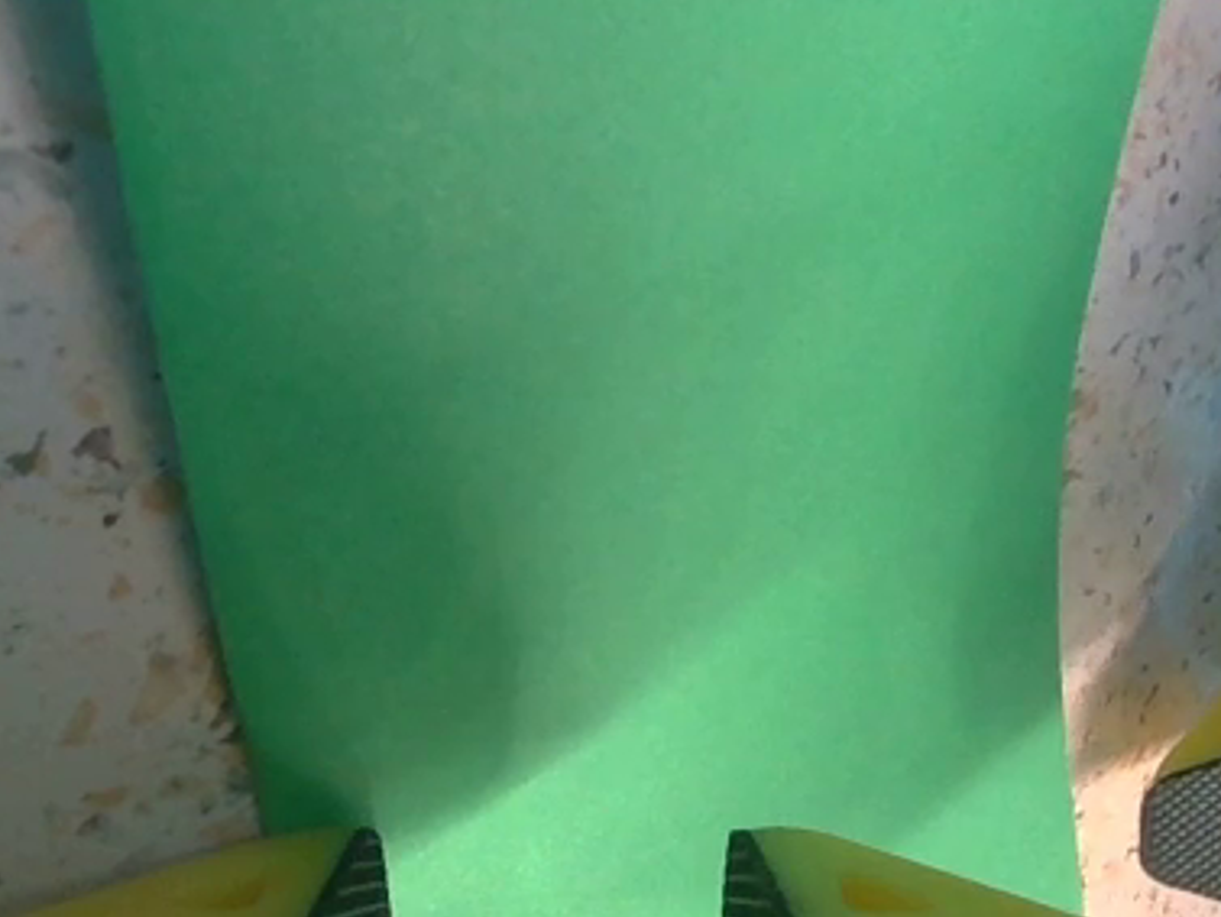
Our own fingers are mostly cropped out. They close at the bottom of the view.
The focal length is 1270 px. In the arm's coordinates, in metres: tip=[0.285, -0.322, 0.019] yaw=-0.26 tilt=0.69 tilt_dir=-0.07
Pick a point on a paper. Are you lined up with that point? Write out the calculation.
Paper: at (629, 231)
Where the gripper would land if lowered straight down: (482, 829)
Gap right in the image ≈ 0.014 m
Gap up in the image ≈ 0.046 m
Image right, in the arm's axes = (cos(yaw), sin(yaw)) = (cos(-0.26), sin(-0.26)) = (0.966, -0.257)
Image up, in the arm's axes = (-sin(yaw), cos(yaw)) = (0.257, 0.966)
Move = gap right · image right + gap up · image up = 0.014 · (0.966, -0.257) + 0.046 · (0.257, 0.966) = (0.025, 0.041) m
New position = tip + move = (0.285, -0.322) + (0.025, 0.041) = (0.310, -0.281) m
Length of the move = √(0.025² + 0.041²) = 0.048 m
Lined up (within 0.02 m)? 0.048 ≥ 0.02, so no
